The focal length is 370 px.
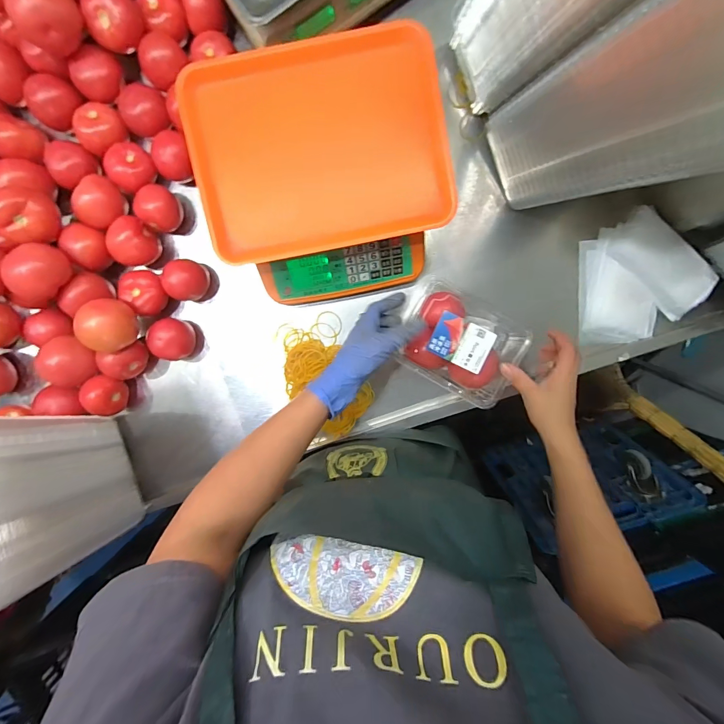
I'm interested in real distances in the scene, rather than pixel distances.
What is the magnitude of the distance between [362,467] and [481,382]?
21.4 centimetres

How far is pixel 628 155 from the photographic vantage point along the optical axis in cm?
32.0

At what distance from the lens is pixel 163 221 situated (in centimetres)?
51.7

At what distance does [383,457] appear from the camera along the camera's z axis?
1.443ft

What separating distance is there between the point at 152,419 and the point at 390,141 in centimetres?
53.9

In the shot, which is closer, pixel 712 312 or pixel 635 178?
pixel 635 178

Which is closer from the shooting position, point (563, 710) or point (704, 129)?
point (563, 710)

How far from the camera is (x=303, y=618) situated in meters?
0.209

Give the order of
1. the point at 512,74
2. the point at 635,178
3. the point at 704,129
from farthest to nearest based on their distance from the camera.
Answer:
the point at 512,74, the point at 635,178, the point at 704,129

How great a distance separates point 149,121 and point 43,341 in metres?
0.342

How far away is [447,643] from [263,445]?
0.765 ft

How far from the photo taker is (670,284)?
0.544m

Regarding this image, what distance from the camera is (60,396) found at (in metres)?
0.536

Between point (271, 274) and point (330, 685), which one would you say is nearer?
point (330, 685)

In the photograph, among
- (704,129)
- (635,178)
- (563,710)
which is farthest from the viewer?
(635,178)

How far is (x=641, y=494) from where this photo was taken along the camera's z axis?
0.894m

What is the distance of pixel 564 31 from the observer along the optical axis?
329mm

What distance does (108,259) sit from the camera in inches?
20.64

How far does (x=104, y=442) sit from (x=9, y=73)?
509 millimetres

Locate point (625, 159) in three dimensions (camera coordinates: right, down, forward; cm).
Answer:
(23.4, -18.1, 32.7)

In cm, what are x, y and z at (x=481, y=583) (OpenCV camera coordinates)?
(7.0, 13.0, 21.7)

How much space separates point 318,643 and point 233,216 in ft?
1.544

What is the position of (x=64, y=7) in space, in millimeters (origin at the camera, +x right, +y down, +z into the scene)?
(-346, -413, 424)
